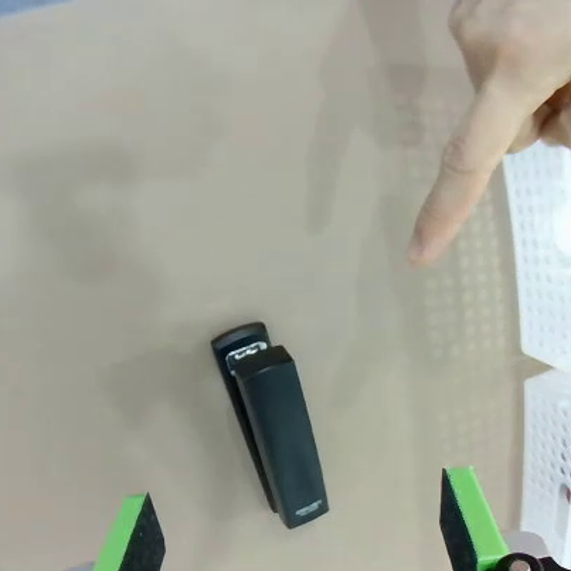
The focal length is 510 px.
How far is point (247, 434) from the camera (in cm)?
30.0
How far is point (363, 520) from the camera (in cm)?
34.6
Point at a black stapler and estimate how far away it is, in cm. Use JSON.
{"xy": [259, 371], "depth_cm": 24.3}
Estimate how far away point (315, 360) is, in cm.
31.2
